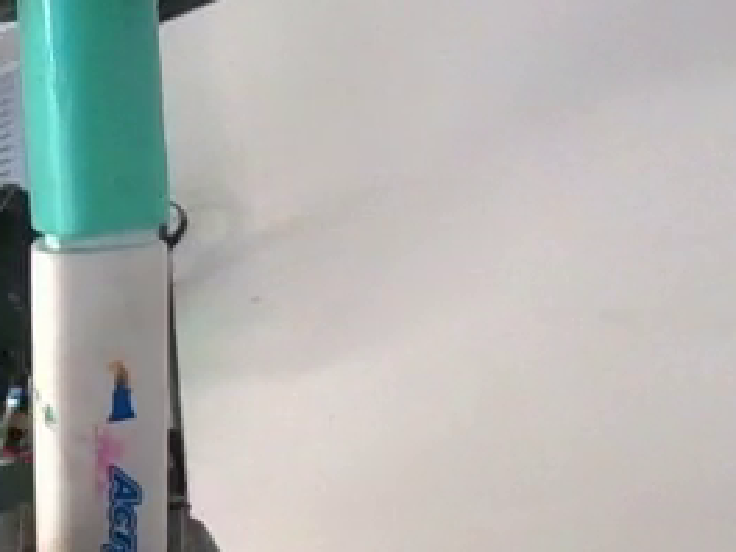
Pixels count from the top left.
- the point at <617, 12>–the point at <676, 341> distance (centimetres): 20
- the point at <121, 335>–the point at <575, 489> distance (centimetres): 48
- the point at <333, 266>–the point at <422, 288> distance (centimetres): 5
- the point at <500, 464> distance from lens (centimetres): 58
